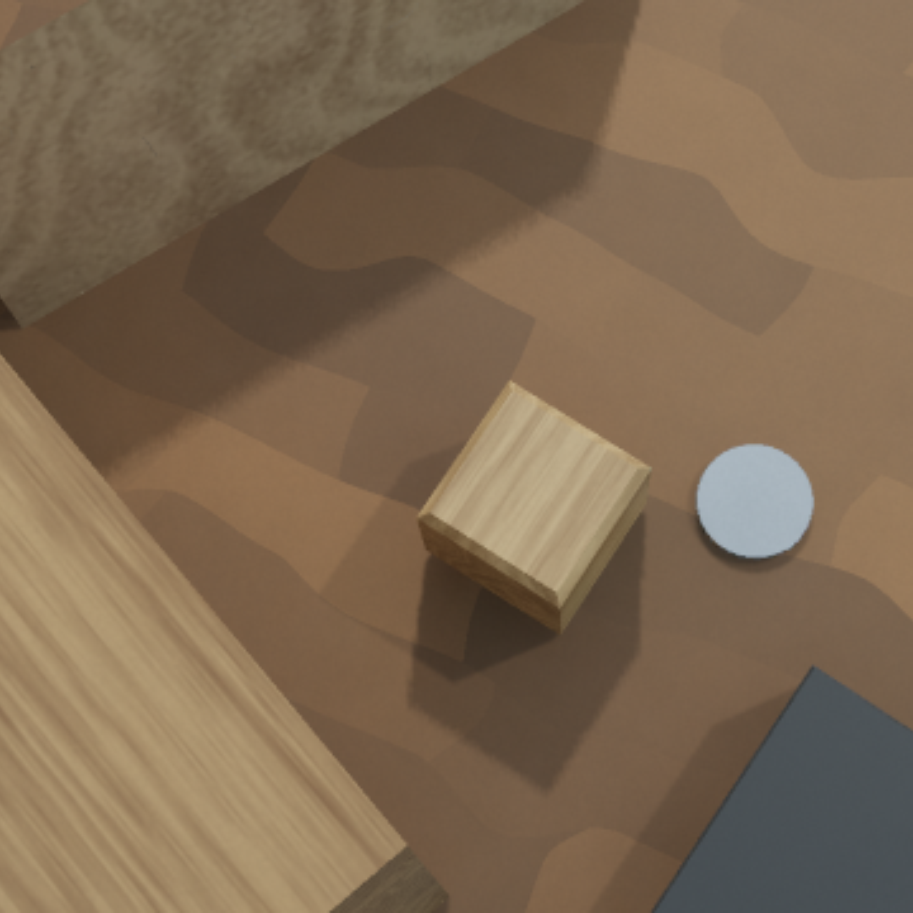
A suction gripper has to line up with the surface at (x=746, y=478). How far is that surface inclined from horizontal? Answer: About 0 deg
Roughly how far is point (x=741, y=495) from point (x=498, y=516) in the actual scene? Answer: About 4.3 centimeters
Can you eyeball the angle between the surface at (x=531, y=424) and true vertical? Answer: About 90 deg
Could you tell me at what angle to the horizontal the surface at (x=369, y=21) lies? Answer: About 77 deg
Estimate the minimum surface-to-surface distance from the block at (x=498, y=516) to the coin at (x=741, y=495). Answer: About 0.7 centimeters
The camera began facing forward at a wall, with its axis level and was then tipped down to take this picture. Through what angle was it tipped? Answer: About 75 deg
